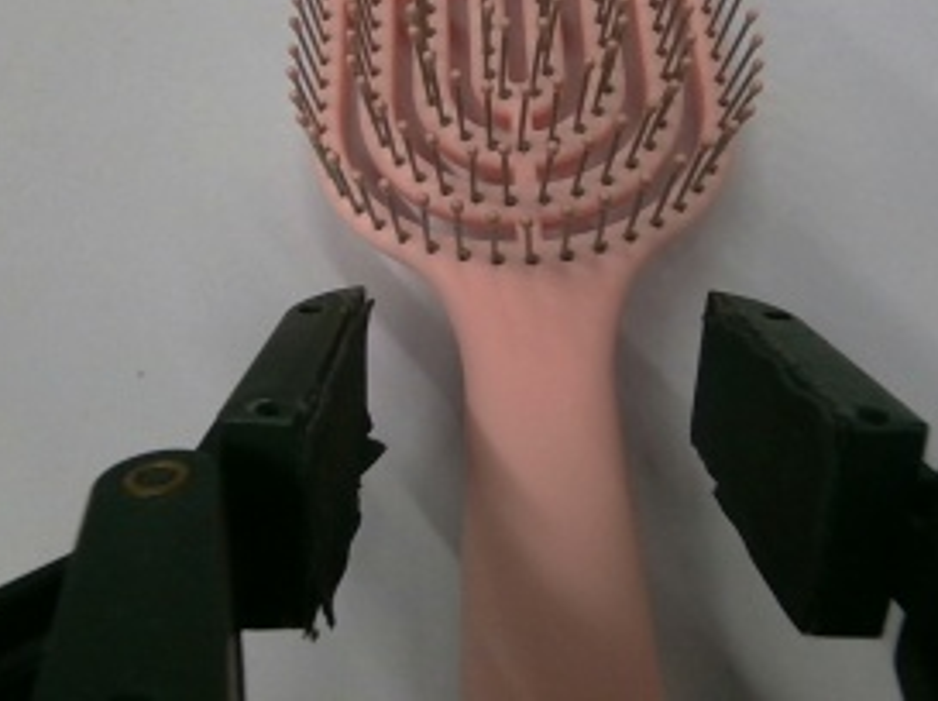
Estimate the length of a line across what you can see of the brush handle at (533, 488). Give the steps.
Physical size ~ 2.1 cm
Opposite edges: (468, 492), (626, 484)
Size in the image = sqrt((626 - 468)**2 + (492 - 484)**2) = 158 px
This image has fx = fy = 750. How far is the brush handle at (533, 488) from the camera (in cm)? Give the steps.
Distance from the camera = focal length * physical size / size in the image = 750 * 2.1 / 158 = 10.0 cm
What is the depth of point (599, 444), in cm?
9.8
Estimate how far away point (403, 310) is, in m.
0.123
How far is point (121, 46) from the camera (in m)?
0.142
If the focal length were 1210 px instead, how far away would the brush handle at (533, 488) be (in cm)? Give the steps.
Distance from the camera = focal length * physical size / size in the image = 1210 * 2.1 / 158 = 16.1 cm
